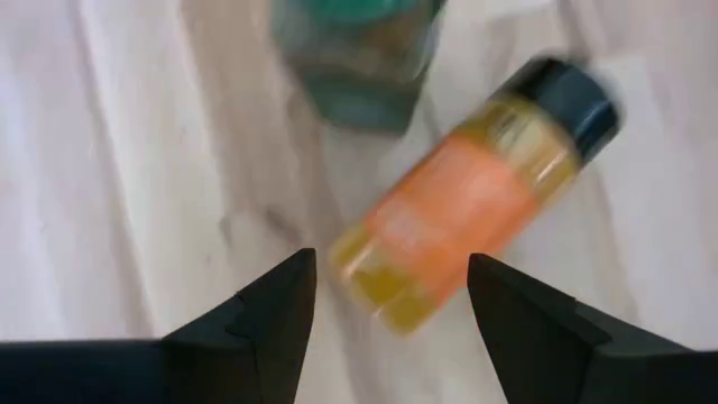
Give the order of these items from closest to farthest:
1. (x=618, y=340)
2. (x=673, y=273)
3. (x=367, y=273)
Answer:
(x=618, y=340) → (x=367, y=273) → (x=673, y=273)

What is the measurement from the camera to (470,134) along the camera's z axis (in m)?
0.126

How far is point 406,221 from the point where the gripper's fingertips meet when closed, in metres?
0.020

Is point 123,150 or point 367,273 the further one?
point 123,150

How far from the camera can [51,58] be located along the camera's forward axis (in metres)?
0.179

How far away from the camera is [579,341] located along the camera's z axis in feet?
0.203

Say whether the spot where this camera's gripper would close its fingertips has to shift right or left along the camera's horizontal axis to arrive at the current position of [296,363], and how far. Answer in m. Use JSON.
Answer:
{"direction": "left", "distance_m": 0.025}

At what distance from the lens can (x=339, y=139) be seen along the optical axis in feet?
0.558

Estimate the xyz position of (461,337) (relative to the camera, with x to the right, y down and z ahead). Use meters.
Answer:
(0.046, 0.060, 0.165)

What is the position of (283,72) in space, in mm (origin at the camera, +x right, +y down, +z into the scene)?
(-37, -62, 172)

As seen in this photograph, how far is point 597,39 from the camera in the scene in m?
0.164

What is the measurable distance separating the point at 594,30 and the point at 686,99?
1.99 inches

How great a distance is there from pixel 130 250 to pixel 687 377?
200mm

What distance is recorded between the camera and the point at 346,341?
0.168m

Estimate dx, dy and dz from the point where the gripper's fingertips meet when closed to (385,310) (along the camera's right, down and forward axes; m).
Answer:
(-0.002, 0.018, 0.015)

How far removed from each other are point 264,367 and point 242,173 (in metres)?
0.124

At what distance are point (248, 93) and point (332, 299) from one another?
0.105 m

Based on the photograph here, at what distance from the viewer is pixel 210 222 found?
0.173 meters

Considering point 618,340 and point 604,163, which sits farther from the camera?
point 604,163

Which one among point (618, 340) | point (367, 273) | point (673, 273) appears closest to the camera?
point (618, 340)

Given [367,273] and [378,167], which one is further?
[378,167]

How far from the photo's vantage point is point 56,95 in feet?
0.585

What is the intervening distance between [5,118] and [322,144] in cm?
16.0

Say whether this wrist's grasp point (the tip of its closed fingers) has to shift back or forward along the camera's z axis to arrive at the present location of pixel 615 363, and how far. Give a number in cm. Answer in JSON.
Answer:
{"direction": "back", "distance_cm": 5.4}

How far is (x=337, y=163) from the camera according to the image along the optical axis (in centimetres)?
17.0

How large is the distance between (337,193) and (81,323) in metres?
0.140

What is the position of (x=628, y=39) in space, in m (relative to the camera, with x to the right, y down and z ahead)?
(0.121, -0.074, 0.163)
